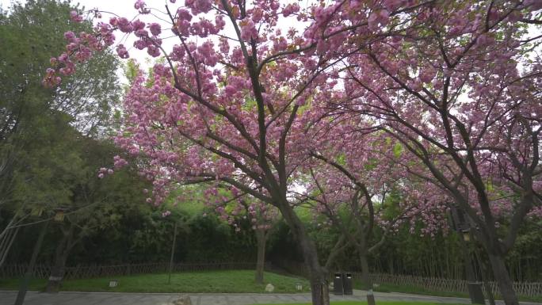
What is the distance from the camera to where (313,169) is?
31.4 feet

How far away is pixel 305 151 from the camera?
6293 mm

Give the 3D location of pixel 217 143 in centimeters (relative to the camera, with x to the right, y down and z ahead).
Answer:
(-115, -19, 727)

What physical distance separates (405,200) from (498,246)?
272 inches

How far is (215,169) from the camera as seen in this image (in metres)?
7.31

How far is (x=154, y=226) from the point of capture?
16.5 m

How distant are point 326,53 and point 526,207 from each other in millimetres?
3781

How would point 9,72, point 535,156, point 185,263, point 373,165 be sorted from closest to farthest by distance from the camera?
1. point 535,156
2. point 9,72
3. point 373,165
4. point 185,263

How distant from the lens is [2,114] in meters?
7.81

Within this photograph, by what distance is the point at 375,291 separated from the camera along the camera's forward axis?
49.1ft

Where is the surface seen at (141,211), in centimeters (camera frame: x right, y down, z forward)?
(-512, 235, 1334)

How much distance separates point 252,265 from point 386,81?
710 inches

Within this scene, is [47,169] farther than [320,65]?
Yes

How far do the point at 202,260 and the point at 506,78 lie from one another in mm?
17394

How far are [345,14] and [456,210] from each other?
7306 millimetres

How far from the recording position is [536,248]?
1252 cm

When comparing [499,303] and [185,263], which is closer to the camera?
[499,303]

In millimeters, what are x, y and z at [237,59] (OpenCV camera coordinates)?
(-517, -1424, 5184)

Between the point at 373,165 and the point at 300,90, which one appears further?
the point at 373,165

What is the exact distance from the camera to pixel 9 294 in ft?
39.6

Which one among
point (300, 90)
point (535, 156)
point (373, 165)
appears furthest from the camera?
point (373, 165)

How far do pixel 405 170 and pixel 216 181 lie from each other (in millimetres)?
5260

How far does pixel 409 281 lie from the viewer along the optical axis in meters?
15.5
